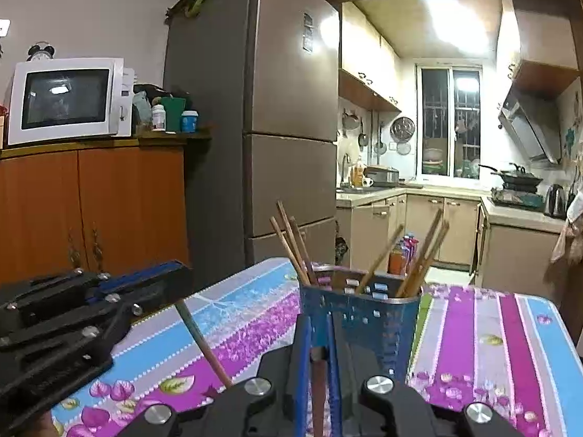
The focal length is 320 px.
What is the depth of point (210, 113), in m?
1.070
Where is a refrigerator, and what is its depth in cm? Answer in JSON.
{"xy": [254, 62], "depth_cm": 91.1}
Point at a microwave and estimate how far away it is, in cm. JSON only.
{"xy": [87, 83], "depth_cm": 63.8}
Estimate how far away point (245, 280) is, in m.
0.761
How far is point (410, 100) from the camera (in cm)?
330.1
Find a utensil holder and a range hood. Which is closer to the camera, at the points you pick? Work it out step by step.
Utensil holder: at (379, 322), depth ≈ 34.6 cm
Range hood: at (532, 120), depth ≈ 173.9 cm
Comparison: 34.6 < 173.9
Closer to the camera: utensil holder
